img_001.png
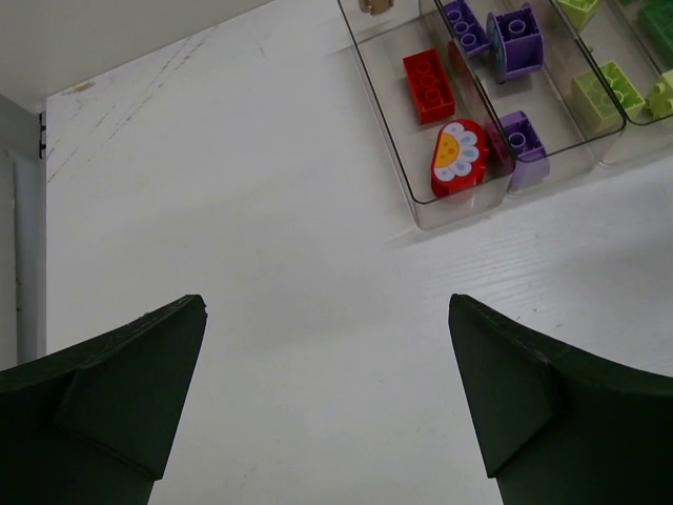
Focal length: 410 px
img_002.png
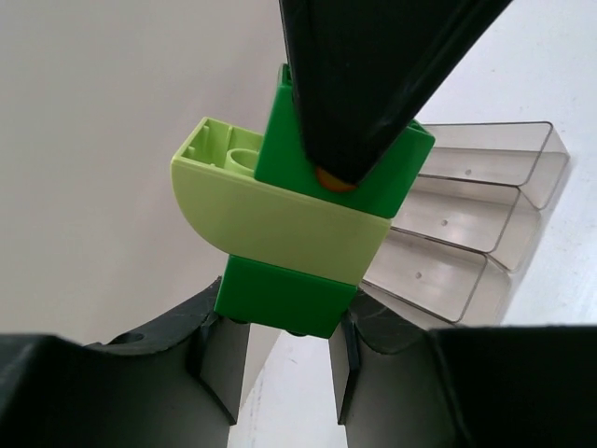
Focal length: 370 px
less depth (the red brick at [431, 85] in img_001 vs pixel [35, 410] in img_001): pixel [35, 410] in img_001
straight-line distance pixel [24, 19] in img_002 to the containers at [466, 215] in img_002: 55.1 centimetres
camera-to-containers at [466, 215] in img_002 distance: 47.3 centimetres
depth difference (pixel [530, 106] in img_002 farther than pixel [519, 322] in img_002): 9.2 centimetres
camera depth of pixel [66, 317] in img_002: 46.0 centimetres
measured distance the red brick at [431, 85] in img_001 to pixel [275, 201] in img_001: 17.7 centimetres
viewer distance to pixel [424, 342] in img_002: 3.9 centimetres
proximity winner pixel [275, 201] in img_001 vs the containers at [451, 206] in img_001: the containers at [451, 206] in img_001
